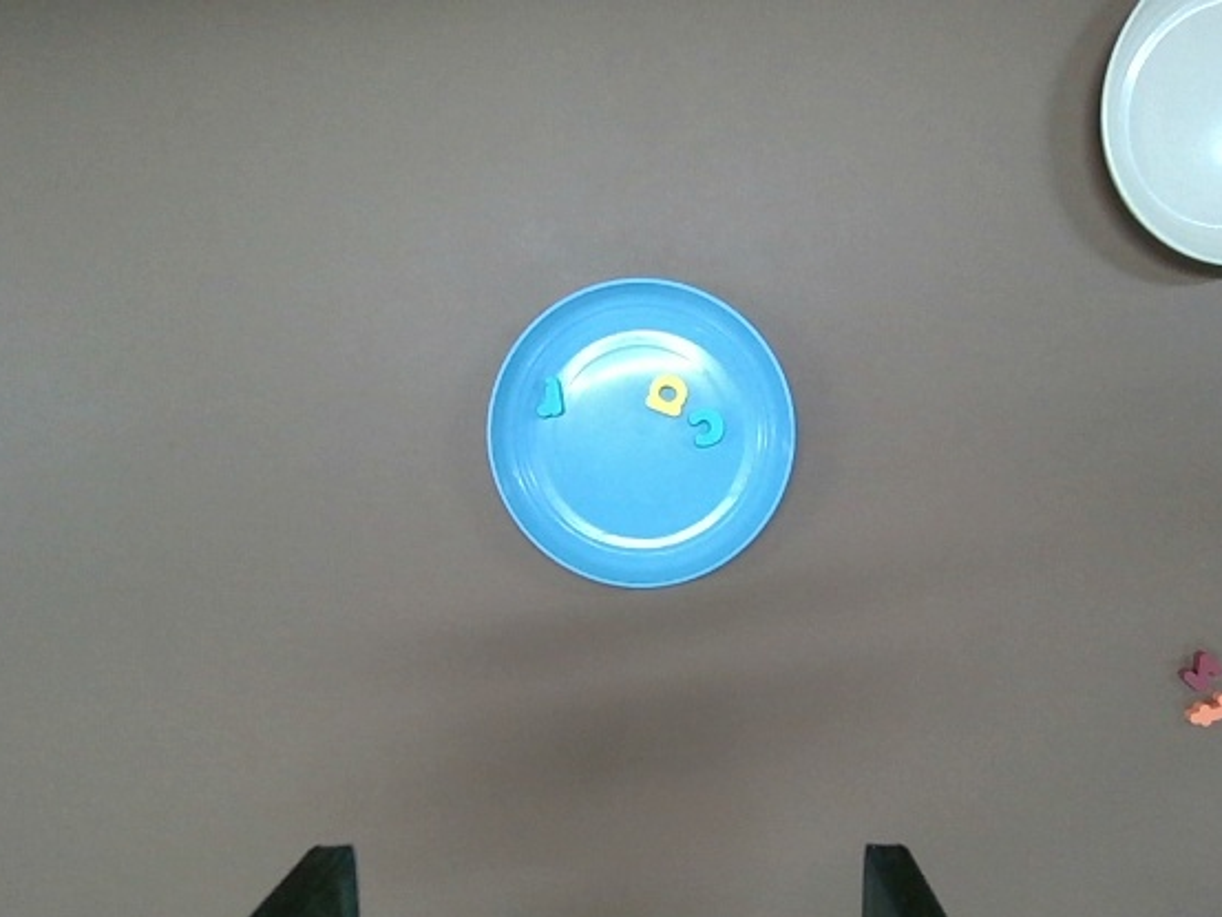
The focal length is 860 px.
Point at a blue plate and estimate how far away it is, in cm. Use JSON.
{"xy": [644, 436], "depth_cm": 57.0}
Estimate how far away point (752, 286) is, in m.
0.563
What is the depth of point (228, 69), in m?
0.532
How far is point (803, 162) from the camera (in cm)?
55.2
